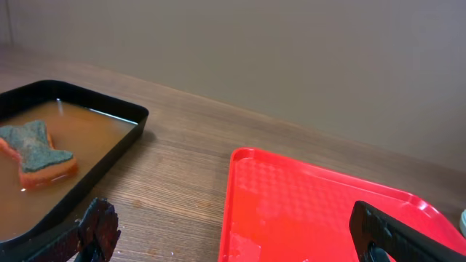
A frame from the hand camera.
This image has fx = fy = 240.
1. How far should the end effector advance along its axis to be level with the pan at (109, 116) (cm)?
30.8 centimetres.
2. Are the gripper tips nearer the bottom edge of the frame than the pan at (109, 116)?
Yes.
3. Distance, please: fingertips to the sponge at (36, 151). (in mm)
280 millimetres.
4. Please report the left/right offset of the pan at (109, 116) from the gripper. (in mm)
Left by 215 millimetres.
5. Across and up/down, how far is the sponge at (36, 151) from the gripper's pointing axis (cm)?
Left by 22.3 centimetres, then down by 6.5 centimetres.
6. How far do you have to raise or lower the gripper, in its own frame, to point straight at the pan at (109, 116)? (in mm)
Down by 83 millimetres.
